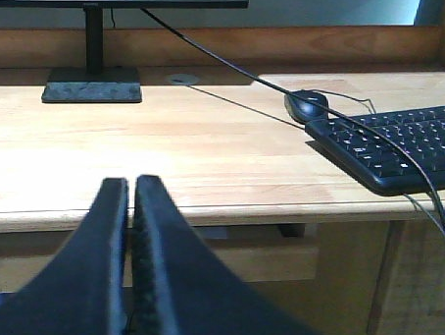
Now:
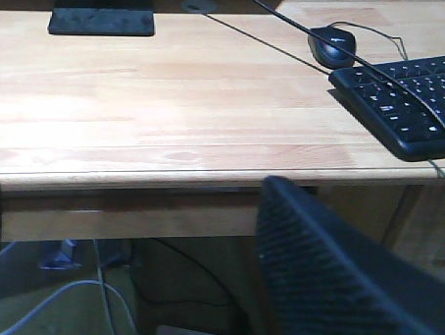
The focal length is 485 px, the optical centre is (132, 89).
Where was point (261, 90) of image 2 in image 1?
[243, 143]
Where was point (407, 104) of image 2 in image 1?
[378, 146]
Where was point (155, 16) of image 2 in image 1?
[142, 87]
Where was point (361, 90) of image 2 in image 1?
[335, 136]
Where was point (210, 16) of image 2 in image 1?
[193, 87]
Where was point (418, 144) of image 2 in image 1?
[391, 179]
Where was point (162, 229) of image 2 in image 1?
hidden
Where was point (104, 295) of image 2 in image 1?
out of view
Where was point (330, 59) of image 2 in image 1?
[305, 116]
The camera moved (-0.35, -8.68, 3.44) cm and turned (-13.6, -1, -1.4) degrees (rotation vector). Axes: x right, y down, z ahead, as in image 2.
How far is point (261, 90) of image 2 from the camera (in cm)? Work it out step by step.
Same point in image 1: (243, 143)
Lens distortion: small
Without the rotation = (243, 143) rotated by (13.6, 1, 1.4) degrees = (252, 30)
Parallax in y = 30 - 90 = -60 px
Pixels from centre = 30 - 89 = -59 px
Depth = (focal length * move down - pixels from centre * move ahead) / parallax = (485 * (-8.68) - (-59) * 3.44) / (-60) = (-4209.8 - (-202.96)) / (-60) = -4006.84 / (-60) = 66.8 cm
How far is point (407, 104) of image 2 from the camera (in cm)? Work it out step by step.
Same point in image 1: (378, 146)
Lens distortion: small
Without the rotation = (378, 146) rotated by (13.6, 1, 1.4) degrees = (388, 37)
Parallax in y = 37 - 104 = -67 px
Pixels from centre = 37 - 89 = -52 px
Depth = (focal length * move down - pixels from centre * move ahead) / parallax = (485 * (-8.68) - (-52) * 3.44) / (-67) = (-4209.8 - (-178.88)) / (-67) = -4030.92 / (-67) = 60.2 cm
